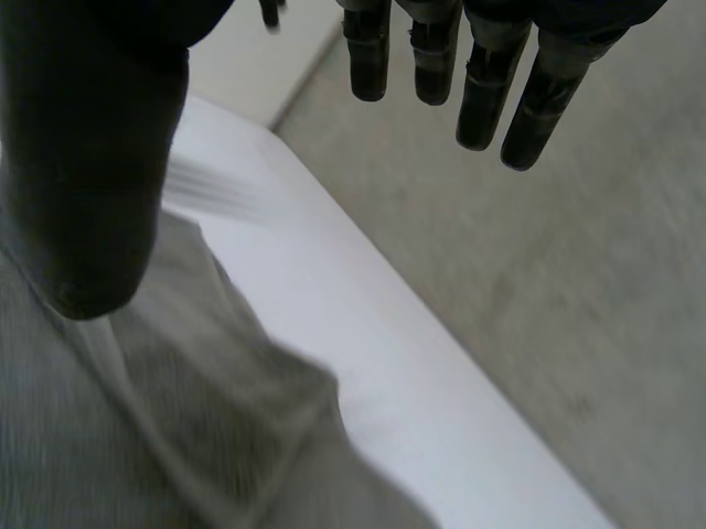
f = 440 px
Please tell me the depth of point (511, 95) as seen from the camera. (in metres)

I'd estimate 0.66 metres.

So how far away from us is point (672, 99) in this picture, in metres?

Estimated at 0.54 metres.

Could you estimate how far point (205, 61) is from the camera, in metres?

About 0.76 metres from the camera.

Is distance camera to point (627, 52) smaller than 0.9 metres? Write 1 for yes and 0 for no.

1

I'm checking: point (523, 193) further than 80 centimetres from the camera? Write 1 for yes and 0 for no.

0

